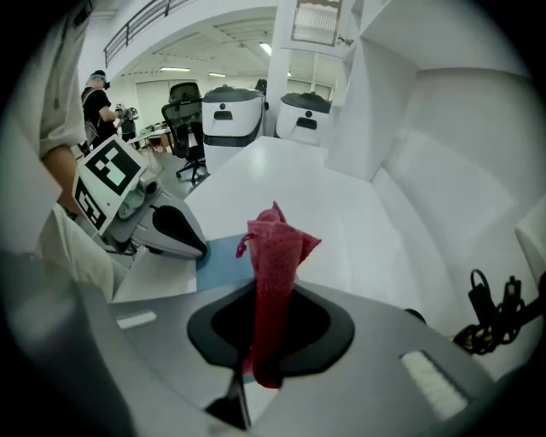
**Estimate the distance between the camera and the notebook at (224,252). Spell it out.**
one hundred ninety-eight millimetres

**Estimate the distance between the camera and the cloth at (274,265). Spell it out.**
eighty-seven millimetres

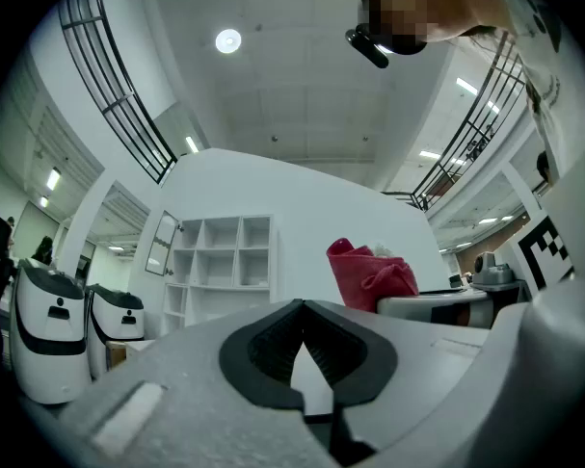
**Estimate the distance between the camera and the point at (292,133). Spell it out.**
three thousand nine hundred fifty-eight millimetres

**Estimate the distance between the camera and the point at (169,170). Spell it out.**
two thousand two hundred eighty-seven millimetres

